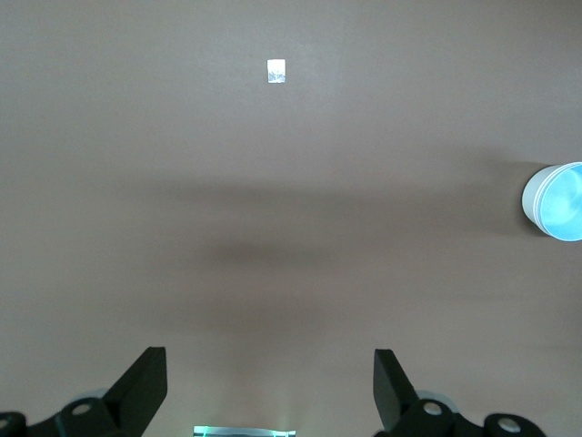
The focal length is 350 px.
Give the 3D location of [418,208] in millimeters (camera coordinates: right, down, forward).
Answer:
(202, -22, 569)

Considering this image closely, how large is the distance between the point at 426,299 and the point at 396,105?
0.334 m

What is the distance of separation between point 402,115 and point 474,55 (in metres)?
0.129

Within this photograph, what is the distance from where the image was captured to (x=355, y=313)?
0.618 m

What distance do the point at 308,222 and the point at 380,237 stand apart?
122mm

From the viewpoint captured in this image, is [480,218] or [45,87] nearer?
[45,87]

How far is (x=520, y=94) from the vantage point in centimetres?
52.4

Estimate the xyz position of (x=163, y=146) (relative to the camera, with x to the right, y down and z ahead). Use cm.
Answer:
(-19.3, -11.3, 52.0)

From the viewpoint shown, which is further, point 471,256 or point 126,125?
point 471,256

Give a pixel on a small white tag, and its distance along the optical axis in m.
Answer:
(275, 71), 0.498 m

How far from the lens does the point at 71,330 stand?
23.62 inches

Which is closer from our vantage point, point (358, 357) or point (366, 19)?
point (366, 19)

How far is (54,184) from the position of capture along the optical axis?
20.75 inches

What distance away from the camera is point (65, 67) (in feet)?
1.585

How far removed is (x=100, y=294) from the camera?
1.915 feet

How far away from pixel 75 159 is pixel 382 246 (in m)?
0.493

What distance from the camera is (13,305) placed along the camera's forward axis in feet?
1.906

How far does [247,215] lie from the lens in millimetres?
557
